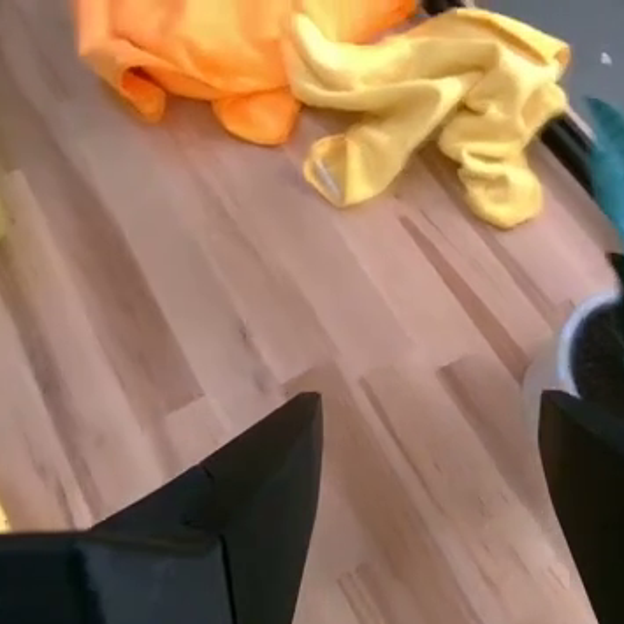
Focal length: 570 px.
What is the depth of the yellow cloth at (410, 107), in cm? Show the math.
Physical size ≈ 19.4 cm
Edges: (294, 91), (539, 125)
Size in the image = √((539 − 294)² + (125 − 91)²) = 247 px
Distance = focal length × physical size ÷ size in the image = 570 × 19.4 ÷ 247 = 44.8 cm
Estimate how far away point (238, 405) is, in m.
0.37
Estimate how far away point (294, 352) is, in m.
0.38
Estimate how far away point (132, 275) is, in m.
0.40
